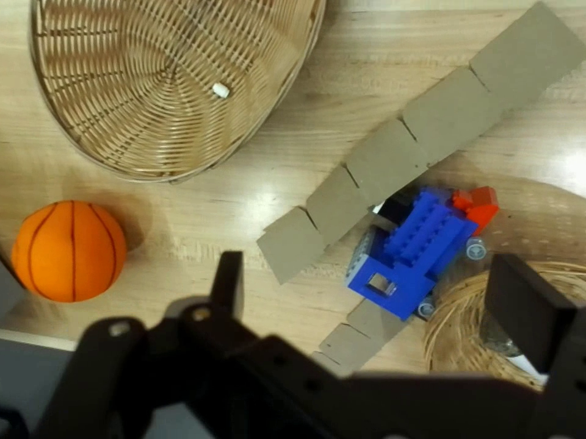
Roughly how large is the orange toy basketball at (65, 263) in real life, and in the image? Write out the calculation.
Physical size ≈ 8.6 cm
Endpoints: (54, 301), (85, 201)
Size in pixels = sqrt((85 - 54)^2 + (301 - 201)^2) = 105 px
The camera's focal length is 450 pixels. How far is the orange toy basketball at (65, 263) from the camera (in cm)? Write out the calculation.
Depth = focal length * physical size / size in pixels = 450 * 8.6 / 105 = 36.9 cm
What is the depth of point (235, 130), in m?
0.30
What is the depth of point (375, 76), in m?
0.30
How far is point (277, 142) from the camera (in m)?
0.34
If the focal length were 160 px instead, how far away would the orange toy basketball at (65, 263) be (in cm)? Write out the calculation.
Depth = focal length * physical size / size in pixels = 160 * 8.6 / 105 = 13.1 cm
